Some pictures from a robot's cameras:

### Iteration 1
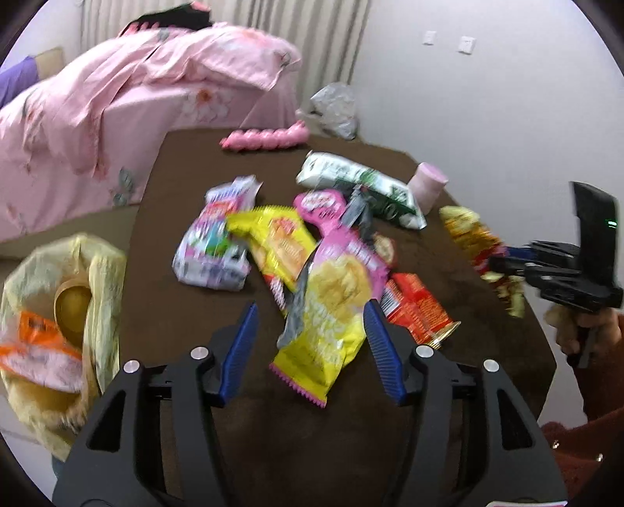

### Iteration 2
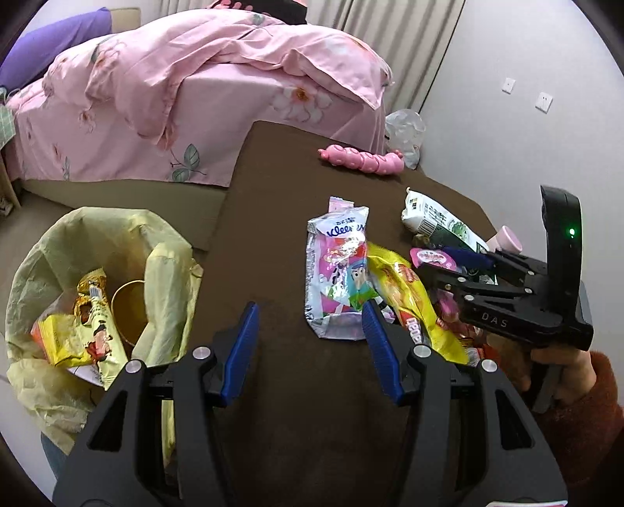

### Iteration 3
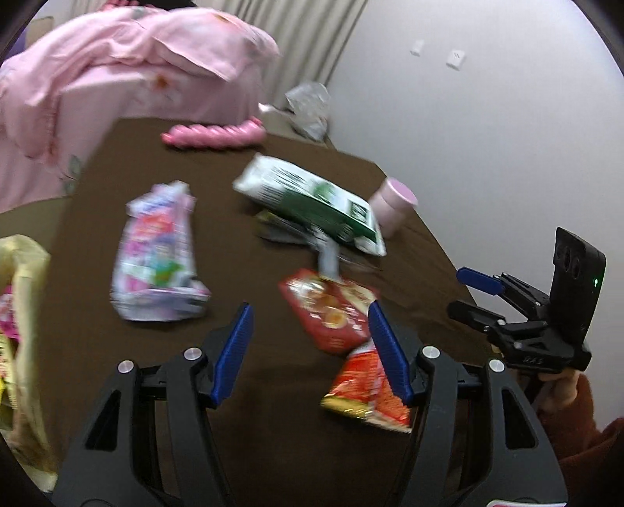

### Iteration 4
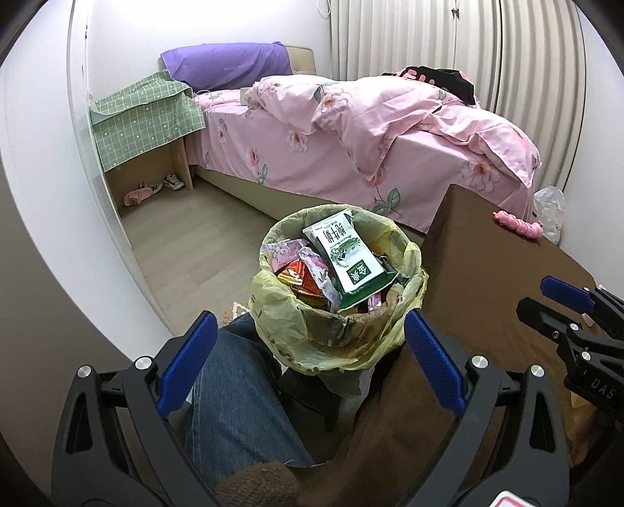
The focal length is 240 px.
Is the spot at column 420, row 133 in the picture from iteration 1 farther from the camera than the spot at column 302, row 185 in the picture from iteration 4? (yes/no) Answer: yes
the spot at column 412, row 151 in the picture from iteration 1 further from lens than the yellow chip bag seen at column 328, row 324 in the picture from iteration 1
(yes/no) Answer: yes
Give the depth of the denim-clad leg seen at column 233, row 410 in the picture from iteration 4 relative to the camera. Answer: around 0.214 metres
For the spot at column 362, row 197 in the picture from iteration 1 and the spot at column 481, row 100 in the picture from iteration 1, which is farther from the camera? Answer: the spot at column 481, row 100 in the picture from iteration 1
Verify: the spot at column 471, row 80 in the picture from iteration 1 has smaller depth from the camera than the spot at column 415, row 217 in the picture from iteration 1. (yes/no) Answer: no
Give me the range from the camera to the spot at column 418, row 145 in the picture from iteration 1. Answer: around 1.068 metres
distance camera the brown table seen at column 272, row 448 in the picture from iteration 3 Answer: around 0.106 metres
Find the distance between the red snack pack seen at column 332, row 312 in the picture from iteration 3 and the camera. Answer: around 0.177 metres
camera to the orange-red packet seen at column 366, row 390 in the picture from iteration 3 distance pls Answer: around 0.131 metres
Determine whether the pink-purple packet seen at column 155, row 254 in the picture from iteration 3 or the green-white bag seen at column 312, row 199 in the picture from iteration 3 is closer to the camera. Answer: the pink-purple packet
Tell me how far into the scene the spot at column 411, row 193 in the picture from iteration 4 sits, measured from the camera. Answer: around 0.613 metres
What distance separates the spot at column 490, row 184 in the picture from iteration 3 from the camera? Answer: around 0.600 metres
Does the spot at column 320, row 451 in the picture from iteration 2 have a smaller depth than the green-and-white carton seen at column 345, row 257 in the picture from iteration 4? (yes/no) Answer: yes
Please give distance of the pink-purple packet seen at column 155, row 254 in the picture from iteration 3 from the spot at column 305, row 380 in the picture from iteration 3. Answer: around 0.132 metres
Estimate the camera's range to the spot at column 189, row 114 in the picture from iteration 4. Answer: around 1.097 metres
